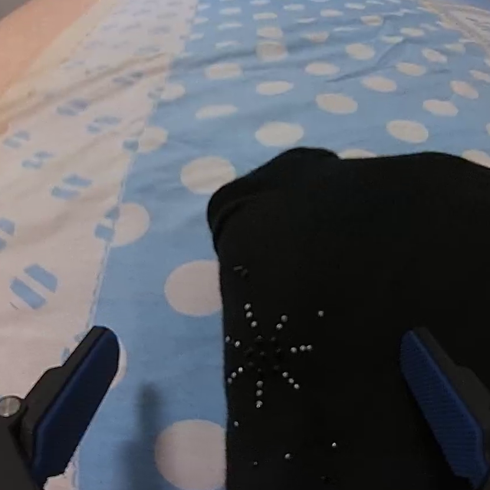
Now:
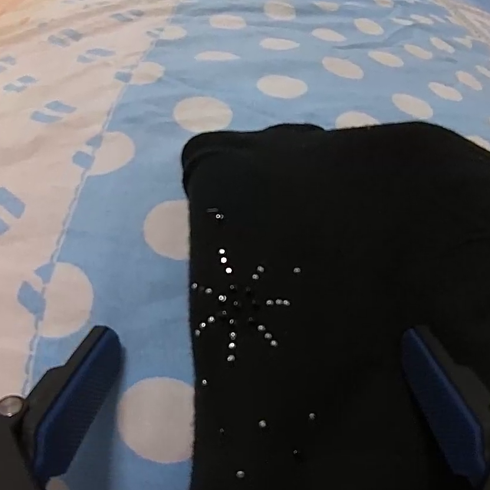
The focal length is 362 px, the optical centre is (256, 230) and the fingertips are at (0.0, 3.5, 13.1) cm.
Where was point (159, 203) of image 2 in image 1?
[177, 266]
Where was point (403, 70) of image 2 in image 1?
[397, 93]
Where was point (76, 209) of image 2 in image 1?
[104, 279]
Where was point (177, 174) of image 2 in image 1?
[194, 237]
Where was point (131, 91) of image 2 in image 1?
[139, 159]
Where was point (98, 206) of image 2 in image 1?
[122, 274]
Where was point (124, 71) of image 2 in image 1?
[131, 139]
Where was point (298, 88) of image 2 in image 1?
[294, 133]
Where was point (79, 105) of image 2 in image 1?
[95, 178]
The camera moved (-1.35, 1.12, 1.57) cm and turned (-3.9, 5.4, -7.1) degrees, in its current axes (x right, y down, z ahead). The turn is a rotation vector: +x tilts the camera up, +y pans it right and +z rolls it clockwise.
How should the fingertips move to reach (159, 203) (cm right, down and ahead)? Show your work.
In image 1: (177, 266)
Lens distortion: small
Corrected for the turn = (177, 266) rotated by (3.9, -5.4, 7.1) degrees = (138, 230)
Shift in y = 230 − 203 = 27 px
Pixels from centre = 230 − 230 = 0 px
Depth = (focal length × move down − pixels from centre × move ahead) ÷ shift = (362 × 1.12 − 0 × 1.57) ÷ 27 = (405.44 − 0) ÷ 27 = 405.44 ÷ 27 = 15.0 cm
Right of the camera = (x − centre x) × depth ÷ focal length = (159 − 256) × 15.0 ÷ 362 = -4.0 cm
Down from the camera = (y − centre y) × depth ÷ focal length = (203 − 230) × 15.0 ÷ 362 = -1.1 cm
From the fingertips = (right, down, depth) − fingertips = (-4.0, -1.1, 15.0) − (0.0, 3.5, 13.1) = (-4.0, -4.6, 1.9) cm
Is that point where the fingertips would close? no
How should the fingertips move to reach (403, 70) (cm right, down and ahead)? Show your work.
In image 1: (397, 93)
Lens distortion: too large to triangulate
Depth ≈ 25.6 cm
Right of the camera ≈ 11.9 cm
Down from the camera ≈ -13.0 cm
From the fingertips = (right, down, depth) − fingertips = (11.9, -13.0, 25.6) − (0.0, 3.5, 13.1) = (11.9, -16.5, 12.5) cm
Is that point where the fingertips would close? no
